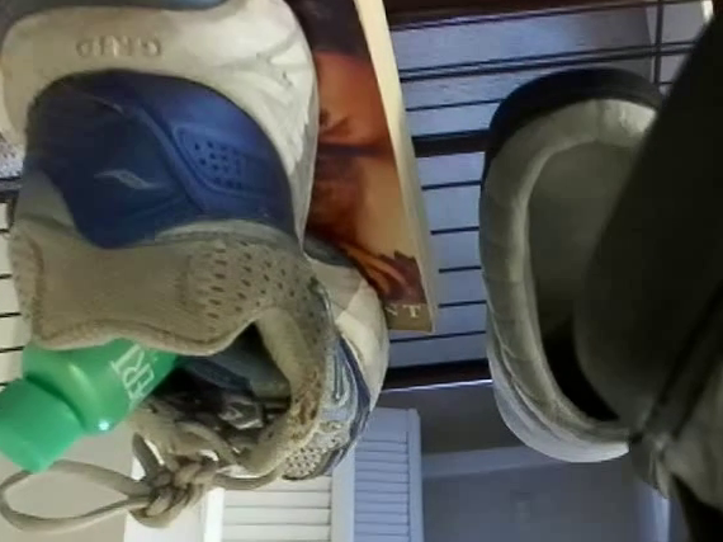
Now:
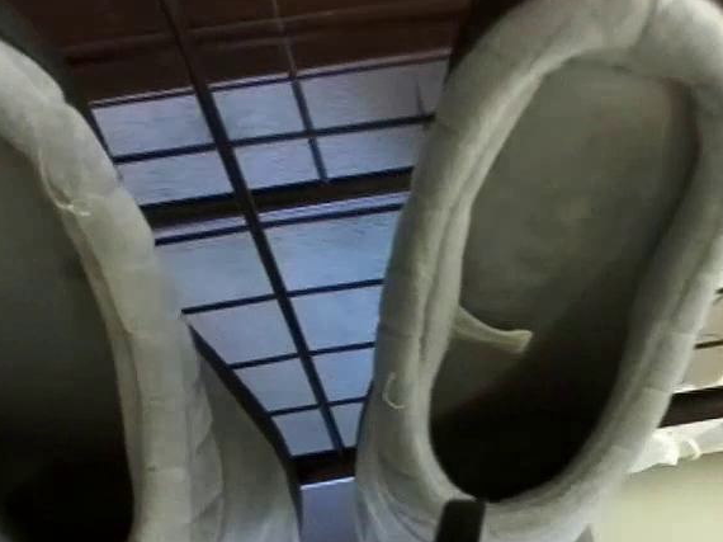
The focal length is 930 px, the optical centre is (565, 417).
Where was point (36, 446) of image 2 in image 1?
[558, 339]
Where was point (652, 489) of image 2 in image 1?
out of view
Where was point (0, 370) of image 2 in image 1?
[560, 293]
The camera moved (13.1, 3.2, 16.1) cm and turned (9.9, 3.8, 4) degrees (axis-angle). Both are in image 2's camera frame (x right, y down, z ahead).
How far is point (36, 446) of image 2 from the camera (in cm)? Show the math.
In image 1: (558, 339)
Lens distortion: small
With the camera's turn undone = (558, 339) rotated by (-9.9, -3.8, -4) degrees = (496, 503)
Disparity in x = 496 - 36 = 460 px
Pixels from centre = 496 - 565 = -69 px
Depth = (focal length * move right - pixels from centre * move ahead) / disparity = (930 * 13.1 - (-69) * 16.1) / 460 = (12183 - (-1110.9)) / 460 = 13293.9 / 460 = 28.9 cm
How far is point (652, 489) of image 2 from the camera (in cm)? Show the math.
In image 1: out of view, so can't triangulate
Depth by eye ~ 116.2 cm
